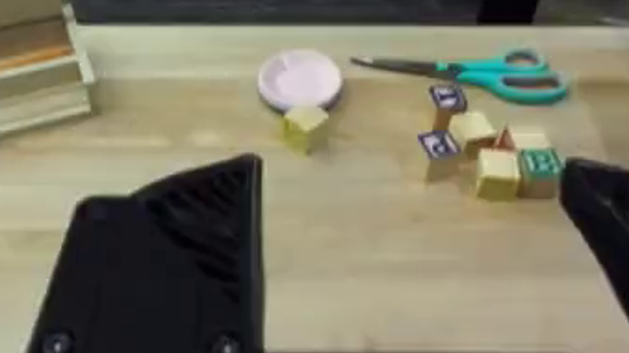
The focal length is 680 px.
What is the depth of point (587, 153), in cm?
60.8
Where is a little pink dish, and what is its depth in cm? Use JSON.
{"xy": [299, 78], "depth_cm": 66.5}
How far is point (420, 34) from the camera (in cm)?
73.2
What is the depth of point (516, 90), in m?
0.653
